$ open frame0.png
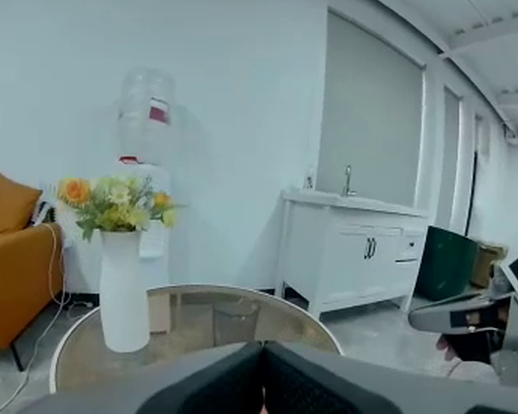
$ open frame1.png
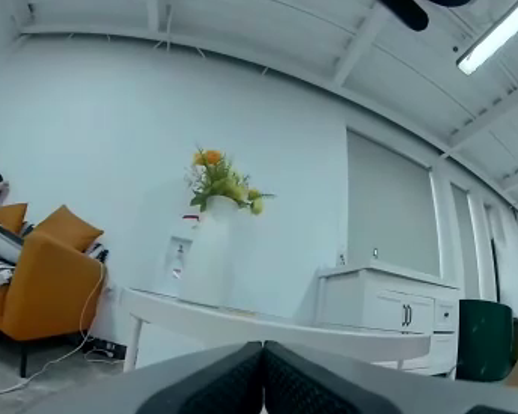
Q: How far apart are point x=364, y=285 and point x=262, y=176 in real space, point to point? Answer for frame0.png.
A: 94 centimeters
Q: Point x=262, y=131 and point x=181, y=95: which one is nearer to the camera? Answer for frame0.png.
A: Point x=181, y=95
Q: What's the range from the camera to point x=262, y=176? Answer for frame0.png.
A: 148 centimeters
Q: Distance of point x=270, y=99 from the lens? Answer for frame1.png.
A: 212 centimeters
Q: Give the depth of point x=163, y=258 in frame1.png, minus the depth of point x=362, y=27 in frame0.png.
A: -75 centimeters
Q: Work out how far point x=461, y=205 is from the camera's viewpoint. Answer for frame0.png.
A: 257 centimeters
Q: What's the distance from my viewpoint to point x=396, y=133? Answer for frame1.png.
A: 257 centimeters
